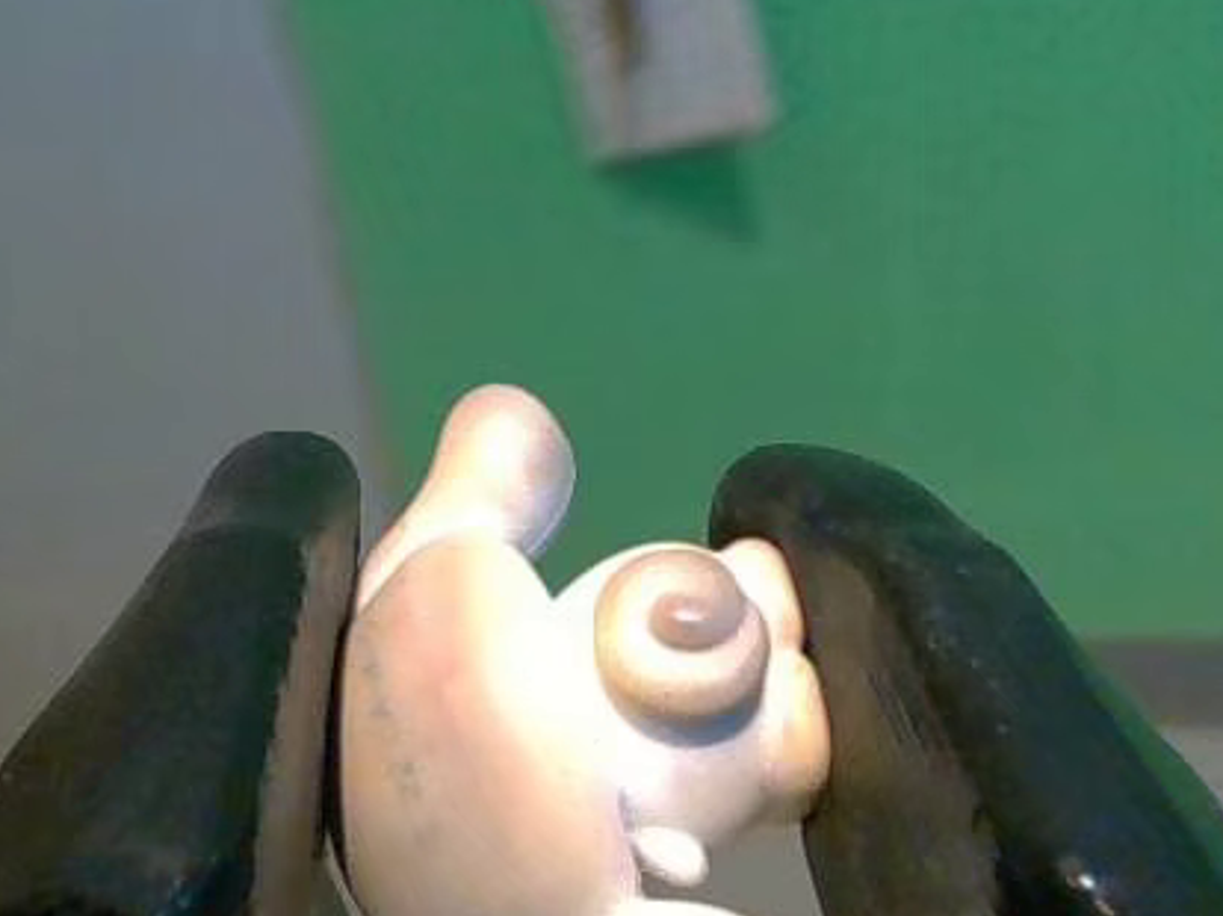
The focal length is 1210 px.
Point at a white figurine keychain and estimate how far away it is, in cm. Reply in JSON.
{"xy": [547, 752], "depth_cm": 7.3}
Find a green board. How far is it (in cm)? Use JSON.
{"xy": [1053, 252], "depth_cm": 32.8}
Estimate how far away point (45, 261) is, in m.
0.406
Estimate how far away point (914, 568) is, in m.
0.074
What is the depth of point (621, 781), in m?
0.075
